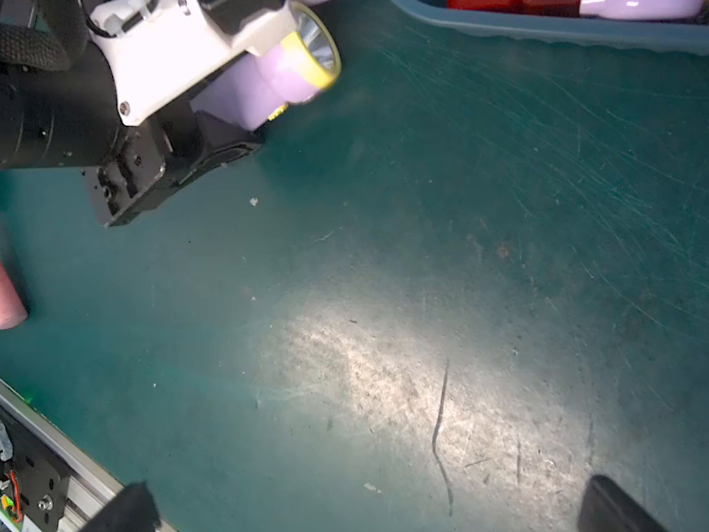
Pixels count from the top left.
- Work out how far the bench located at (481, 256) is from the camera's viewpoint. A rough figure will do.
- 26 cm
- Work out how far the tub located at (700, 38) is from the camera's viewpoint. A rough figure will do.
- 16 cm
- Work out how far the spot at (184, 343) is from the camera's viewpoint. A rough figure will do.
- 36 cm
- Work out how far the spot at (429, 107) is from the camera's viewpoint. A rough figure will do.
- 27 cm
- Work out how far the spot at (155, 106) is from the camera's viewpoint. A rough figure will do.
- 22 cm
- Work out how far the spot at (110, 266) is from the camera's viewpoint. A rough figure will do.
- 39 cm
